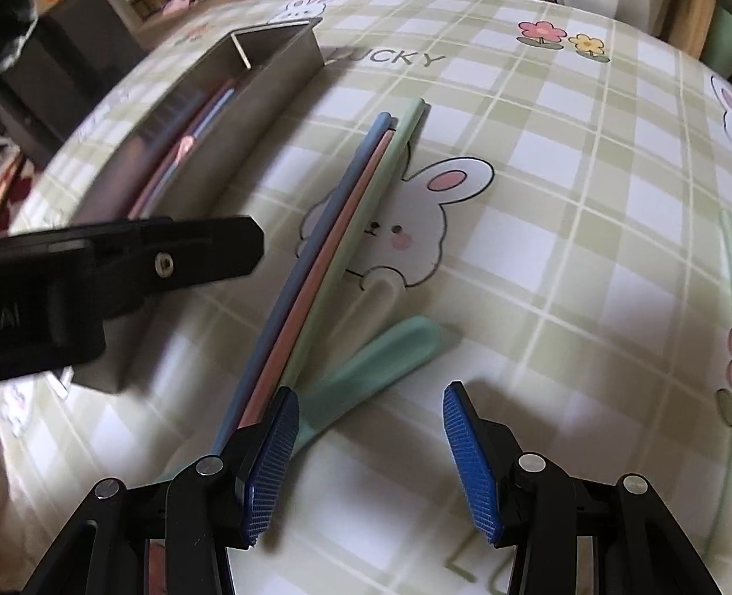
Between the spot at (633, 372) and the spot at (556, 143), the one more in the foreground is the spot at (633, 372).
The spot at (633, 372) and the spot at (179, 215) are 22.6 cm apart.
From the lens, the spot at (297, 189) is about 18.6 cm away.
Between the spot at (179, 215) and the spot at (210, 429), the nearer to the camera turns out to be the spot at (210, 429).
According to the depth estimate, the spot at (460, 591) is 9.8 cm from the camera.
